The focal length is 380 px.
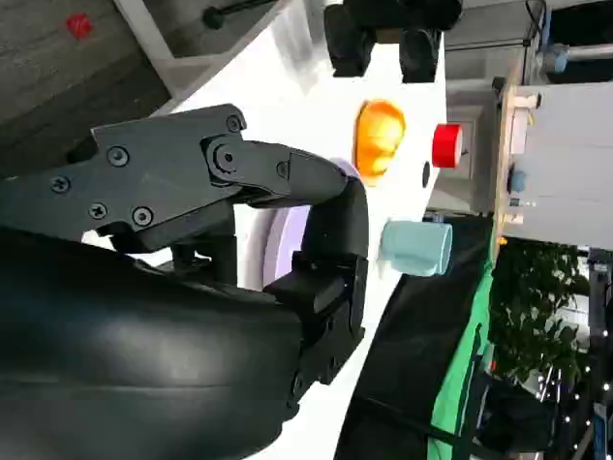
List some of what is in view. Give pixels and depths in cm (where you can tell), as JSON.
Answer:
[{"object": "plate", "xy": [287, 233]}, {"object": "mug", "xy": [417, 246], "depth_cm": 56.0}]

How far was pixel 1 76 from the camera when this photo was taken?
77.8cm

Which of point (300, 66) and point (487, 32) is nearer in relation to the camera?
point (300, 66)

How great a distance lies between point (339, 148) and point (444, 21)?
189 millimetres

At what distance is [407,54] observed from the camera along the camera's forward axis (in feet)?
0.920

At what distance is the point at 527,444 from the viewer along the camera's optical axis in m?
2.976

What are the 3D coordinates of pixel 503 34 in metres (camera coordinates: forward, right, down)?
(2.124, 1.107, -1.105)

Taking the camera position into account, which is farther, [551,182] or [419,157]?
[551,182]

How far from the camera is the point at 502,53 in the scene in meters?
2.070

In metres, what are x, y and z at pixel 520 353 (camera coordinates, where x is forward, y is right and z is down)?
(4.128, 2.353, 1.366)

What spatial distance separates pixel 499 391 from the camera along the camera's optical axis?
321.0 centimetres

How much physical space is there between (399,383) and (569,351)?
160.63 inches

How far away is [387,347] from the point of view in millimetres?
1039

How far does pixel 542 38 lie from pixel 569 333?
3183 millimetres

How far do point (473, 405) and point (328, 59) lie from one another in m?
1.351

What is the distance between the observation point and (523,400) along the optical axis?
3.046 m

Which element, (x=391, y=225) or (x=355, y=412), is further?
(x=355, y=412)

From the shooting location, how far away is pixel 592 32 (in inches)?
91.50
